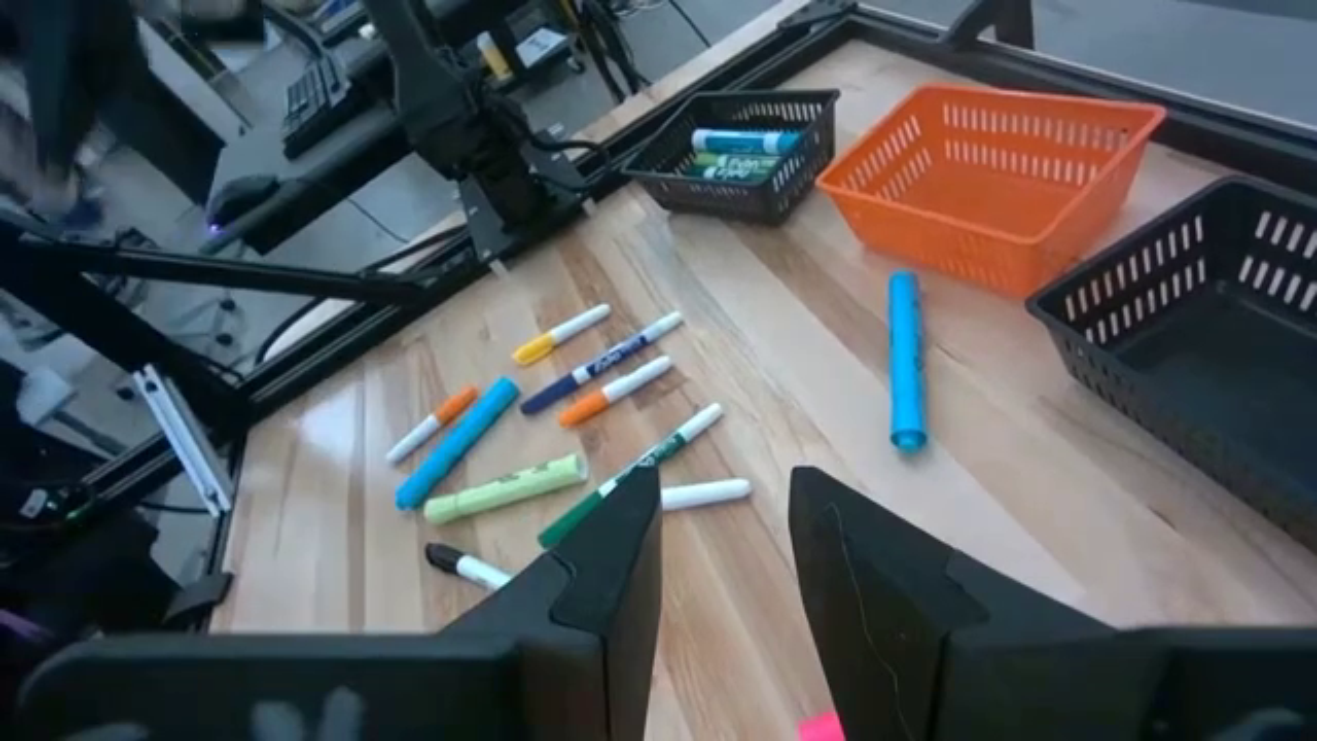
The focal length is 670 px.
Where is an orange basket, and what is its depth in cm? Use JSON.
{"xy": [976, 188], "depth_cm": 43.9}
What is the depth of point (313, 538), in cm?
51.1
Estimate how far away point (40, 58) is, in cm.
24.1
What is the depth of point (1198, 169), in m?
0.38
